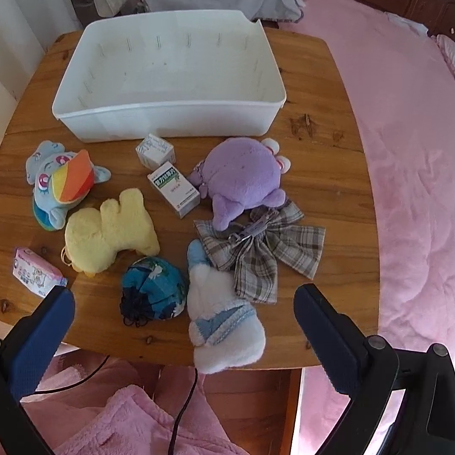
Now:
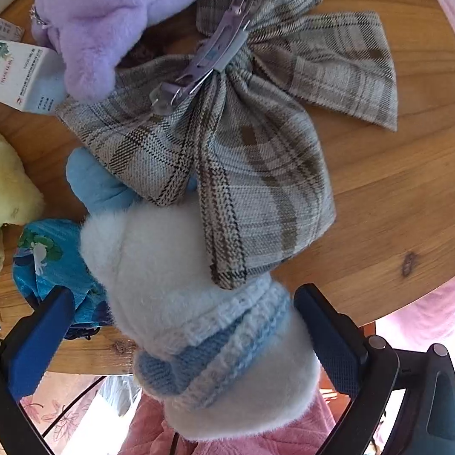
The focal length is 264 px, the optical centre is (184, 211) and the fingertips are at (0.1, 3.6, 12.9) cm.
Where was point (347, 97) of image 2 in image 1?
[293, 261]
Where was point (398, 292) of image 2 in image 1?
[303, 355]
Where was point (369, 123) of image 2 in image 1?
[300, 273]
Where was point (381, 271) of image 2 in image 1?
[294, 340]
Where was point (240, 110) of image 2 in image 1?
[253, 252]
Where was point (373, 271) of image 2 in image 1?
[289, 340]
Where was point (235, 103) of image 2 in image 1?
[253, 249]
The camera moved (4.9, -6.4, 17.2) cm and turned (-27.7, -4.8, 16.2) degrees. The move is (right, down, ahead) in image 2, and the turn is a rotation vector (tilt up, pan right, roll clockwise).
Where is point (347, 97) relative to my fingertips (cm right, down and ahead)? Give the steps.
Same point in image 1: (293, 261)
Lens distortion: too large to triangulate
Estimated depth ~ 11.0 cm
Right of the camera ~ 8.6 cm
Down from the camera ~ -6.0 cm
Offset = (right, down, depth) - fingertips = (8.6, -6.0, 11.0) - (0.1, 3.6, 12.9) = (8.5, -9.6, -1.9) cm
Is that point where the fingertips would close? no
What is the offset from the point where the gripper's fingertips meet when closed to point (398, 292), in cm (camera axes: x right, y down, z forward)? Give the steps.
Same point in image 1: (303, 355)
Lens distortion: too large to triangulate
Estimated depth ~ 12.7 cm
Right of the camera ~ 14.4 cm
Down from the camera ~ 5.4 cm
Offset = (right, down, depth) - fingertips = (14.4, 5.4, 12.7) - (0.1, 3.6, 12.9) = (14.3, 1.8, -0.2) cm
Is that point where the fingertips would close? no
